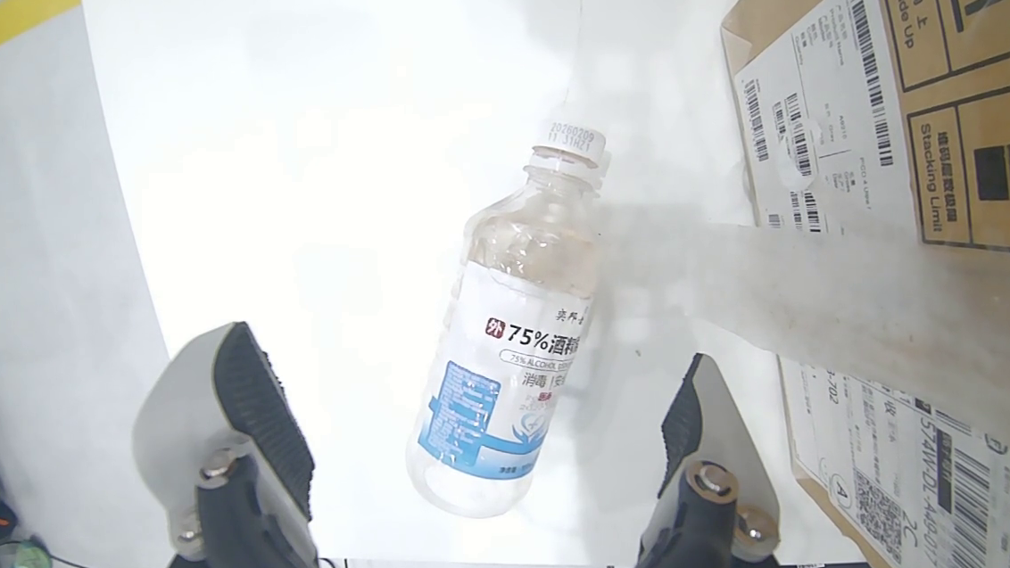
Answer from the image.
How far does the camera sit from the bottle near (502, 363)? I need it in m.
0.177 meters
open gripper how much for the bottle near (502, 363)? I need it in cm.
6.0 centimeters
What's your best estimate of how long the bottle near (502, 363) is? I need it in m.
0.174 meters
